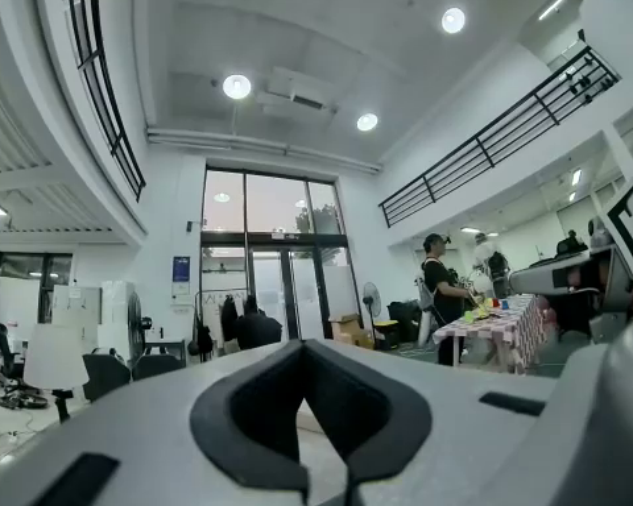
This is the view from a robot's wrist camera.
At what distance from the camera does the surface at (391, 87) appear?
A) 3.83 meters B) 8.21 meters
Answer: A
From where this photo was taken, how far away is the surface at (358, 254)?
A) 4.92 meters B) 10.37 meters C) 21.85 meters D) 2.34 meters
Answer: A
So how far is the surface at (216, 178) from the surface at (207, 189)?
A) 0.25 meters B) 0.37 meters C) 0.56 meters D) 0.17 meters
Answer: B
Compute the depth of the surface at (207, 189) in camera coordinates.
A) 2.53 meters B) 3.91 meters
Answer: B
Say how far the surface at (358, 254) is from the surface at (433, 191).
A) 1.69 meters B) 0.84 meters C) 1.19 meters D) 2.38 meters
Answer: D
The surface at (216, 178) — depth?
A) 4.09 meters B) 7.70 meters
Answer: A
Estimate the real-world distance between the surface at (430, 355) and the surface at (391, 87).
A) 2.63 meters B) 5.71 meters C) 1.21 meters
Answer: B
